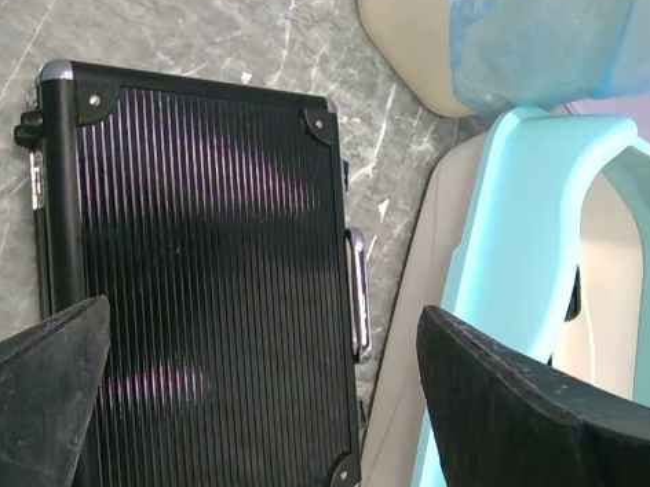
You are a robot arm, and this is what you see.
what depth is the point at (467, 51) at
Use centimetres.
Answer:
Around 45 centimetres.
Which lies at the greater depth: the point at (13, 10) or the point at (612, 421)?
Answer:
The point at (13, 10).
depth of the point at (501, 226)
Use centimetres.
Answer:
Around 44 centimetres.
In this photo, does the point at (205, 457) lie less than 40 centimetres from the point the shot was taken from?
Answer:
Yes.
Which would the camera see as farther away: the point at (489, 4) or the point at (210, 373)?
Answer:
The point at (489, 4).
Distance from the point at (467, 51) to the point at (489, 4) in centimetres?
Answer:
Around 5 centimetres.
